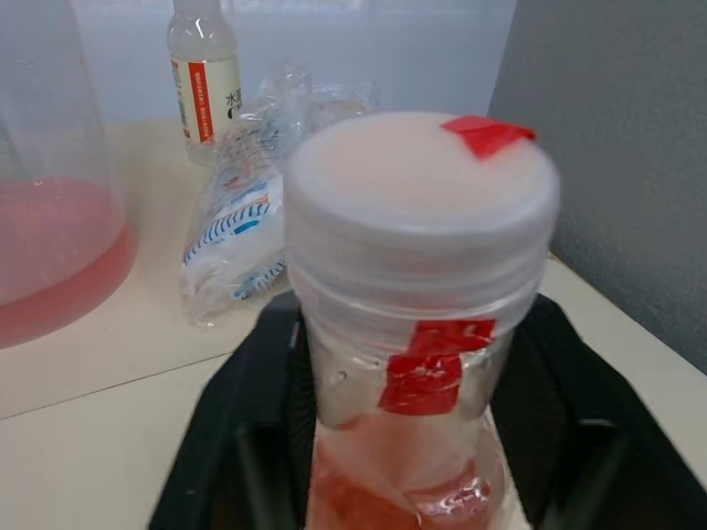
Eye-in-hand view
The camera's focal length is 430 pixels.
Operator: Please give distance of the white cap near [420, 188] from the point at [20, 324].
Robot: 294 millimeters
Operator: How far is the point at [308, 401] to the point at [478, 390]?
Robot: 28 millimeters
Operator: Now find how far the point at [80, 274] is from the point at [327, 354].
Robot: 273 millimeters
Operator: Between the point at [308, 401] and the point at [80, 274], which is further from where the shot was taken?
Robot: the point at [80, 274]
